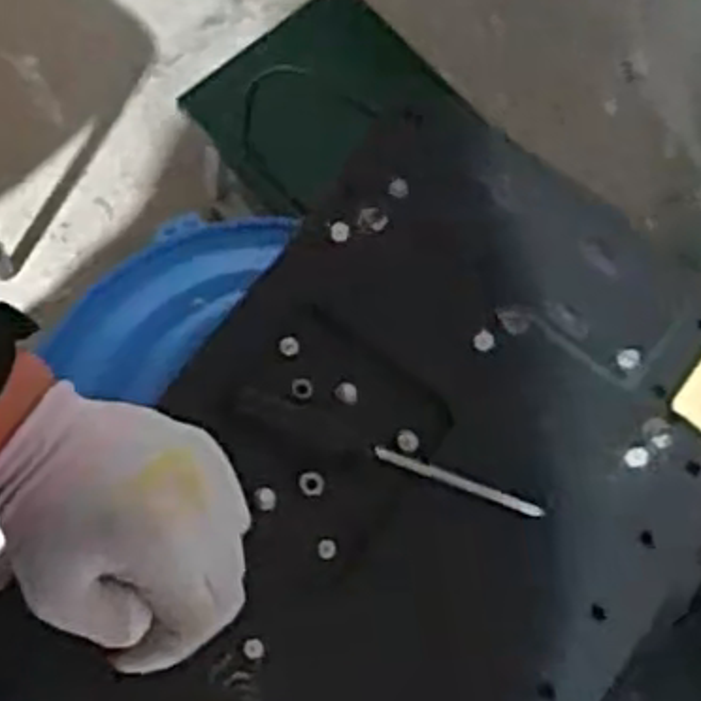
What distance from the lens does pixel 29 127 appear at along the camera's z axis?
151.8 cm

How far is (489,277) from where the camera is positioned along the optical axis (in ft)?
1.85

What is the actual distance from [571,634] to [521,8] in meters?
1.21

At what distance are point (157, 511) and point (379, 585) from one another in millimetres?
125

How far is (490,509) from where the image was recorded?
21.58 inches

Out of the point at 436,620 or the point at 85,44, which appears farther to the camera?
the point at 85,44

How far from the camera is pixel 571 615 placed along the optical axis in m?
0.55

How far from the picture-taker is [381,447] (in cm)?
54.8

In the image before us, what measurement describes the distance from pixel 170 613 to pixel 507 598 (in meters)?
0.15

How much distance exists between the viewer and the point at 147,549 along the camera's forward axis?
0.46m

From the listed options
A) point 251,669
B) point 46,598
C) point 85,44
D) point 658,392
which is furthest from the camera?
point 85,44

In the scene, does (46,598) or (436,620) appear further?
(436,620)

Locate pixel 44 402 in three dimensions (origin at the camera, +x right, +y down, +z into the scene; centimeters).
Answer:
(-12.9, 2.2, 48.9)

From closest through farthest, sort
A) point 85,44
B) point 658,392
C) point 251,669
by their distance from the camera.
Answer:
point 251,669 → point 658,392 → point 85,44

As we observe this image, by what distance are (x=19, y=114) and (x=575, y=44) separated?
0.76m

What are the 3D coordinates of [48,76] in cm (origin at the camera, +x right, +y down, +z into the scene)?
(-40.8, -36.9, 152.0)

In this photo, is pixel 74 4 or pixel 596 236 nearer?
pixel 596 236

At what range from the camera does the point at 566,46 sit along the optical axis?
1.60m

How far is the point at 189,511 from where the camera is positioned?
0.47m

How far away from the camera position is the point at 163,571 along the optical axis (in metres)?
0.46

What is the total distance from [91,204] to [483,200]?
96.4 centimetres

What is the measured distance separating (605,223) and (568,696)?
0.691 ft

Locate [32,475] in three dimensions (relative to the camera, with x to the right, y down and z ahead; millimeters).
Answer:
(-130, 52, 478)
